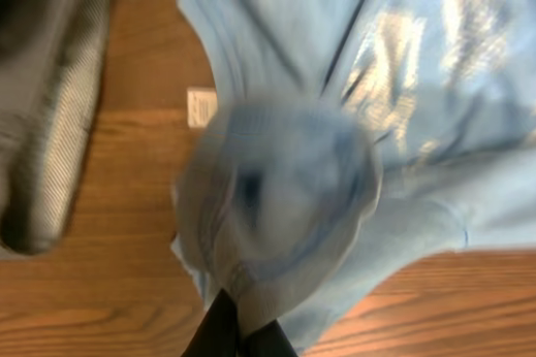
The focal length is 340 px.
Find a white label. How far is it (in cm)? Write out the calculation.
Location: (201, 96)
Opposite edges: (202, 88), (202, 127)
Span in the image = 127 − 88 = 39 px
Physical span ≈ 2.8 cm
Depth = focal length × physical span / span in the image = 340 × 2.8 / 39 = 24.4 cm
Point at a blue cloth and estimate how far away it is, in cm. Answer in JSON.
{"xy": [444, 72], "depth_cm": 22.9}
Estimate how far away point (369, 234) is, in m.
0.244
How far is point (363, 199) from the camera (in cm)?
24.5
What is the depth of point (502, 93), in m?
0.229
